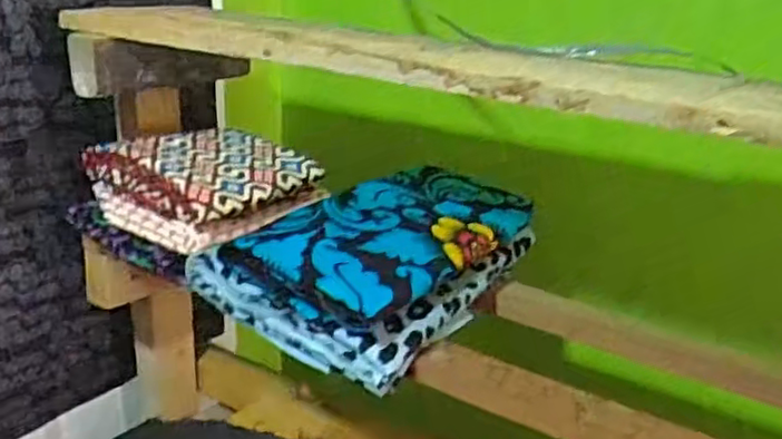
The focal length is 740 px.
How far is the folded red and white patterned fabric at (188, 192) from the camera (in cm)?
72.2
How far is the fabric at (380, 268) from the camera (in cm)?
66.2
